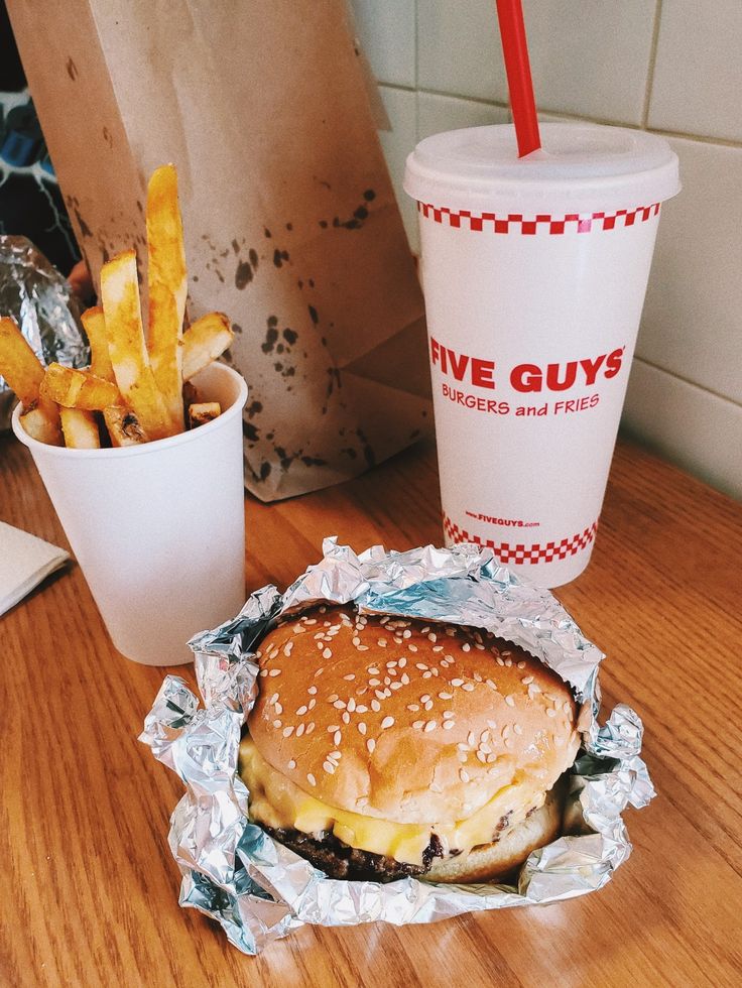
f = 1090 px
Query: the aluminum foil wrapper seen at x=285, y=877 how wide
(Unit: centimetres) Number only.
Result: 14.8
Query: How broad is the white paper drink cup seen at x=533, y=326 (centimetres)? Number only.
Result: 7.7
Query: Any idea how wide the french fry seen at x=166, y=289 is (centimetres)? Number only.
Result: 1.3
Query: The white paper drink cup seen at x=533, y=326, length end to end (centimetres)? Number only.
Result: 16.6
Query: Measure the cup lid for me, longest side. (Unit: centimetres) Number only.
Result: 9.5
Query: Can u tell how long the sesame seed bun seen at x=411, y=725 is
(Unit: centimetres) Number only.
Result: 10.3
